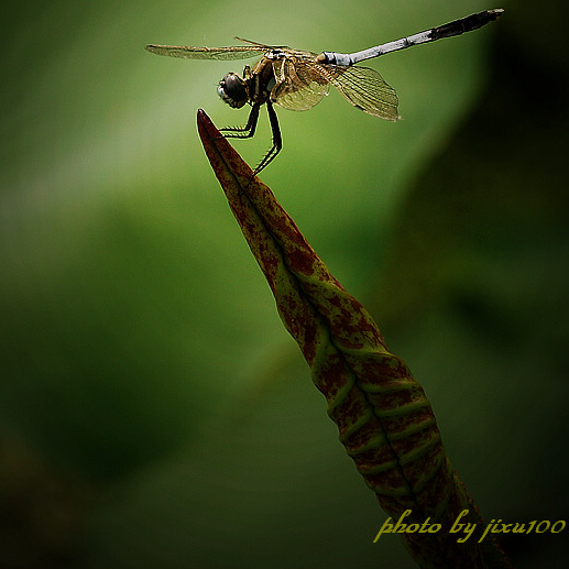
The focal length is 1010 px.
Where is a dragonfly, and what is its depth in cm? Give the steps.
Pixel: (310, 77)
Opposite edges: (145, 47), (502, 11)
Span in the image = √((502 - 145)² + (47 - 11)²) = 359 px
Actual span ≈ 6.0 cm
Depth = focal length × actual span / span in the image = 1010 × 6.0 / 359 = 16.9 cm
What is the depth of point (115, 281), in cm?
18.1
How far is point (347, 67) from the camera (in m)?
0.171
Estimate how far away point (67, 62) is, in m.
0.181
